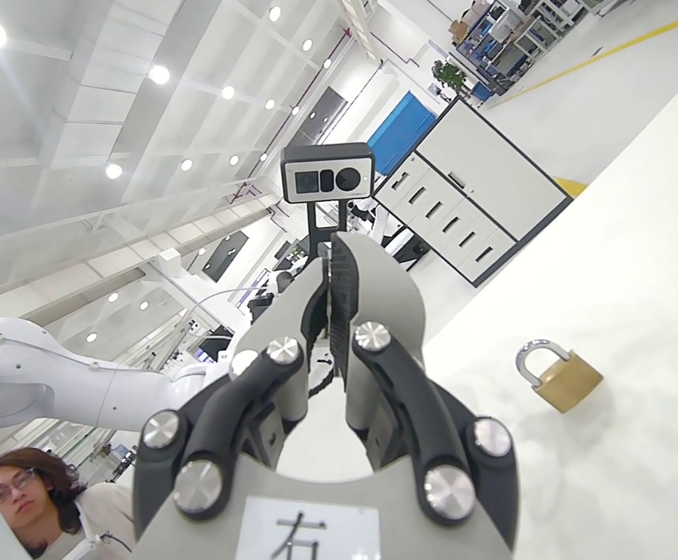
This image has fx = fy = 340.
Give me the depth of the brass padlock @ (560, 377). Measure in m. Use a full sentence.
The brass padlock @ (560, 377) has a depth from the camera of 0.28 m.

does the spot at (273, 74) exceed 2 m in distance from the camera
yes

What is the depth value of the spot at (398, 47), in m? Use a full sentence.
The image puts the spot at (398, 47) at a depth of 5.64 m.

What's the distance from my viewpoint to the spot at (665, 83), in m? Use a full sentence.
The spot at (665, 83) appears at a camera distance of 1.87 m.

Tell which is farther away: the spot at (229, 412) or the spot at (205, 162). Use a full sentence.
Ranking the spot at (229, 412) and the spot at (205, 162) by depth, the farther comes out as the spot at (205, 162).

Work out which of the spot at (646, 247) and the spot at (303, 48) is closer to the camera. Use a full sentence.
Looking at the spot at (646, 247) and the spot at (303, 48), the camera sits closer to the spot at (646, 247).

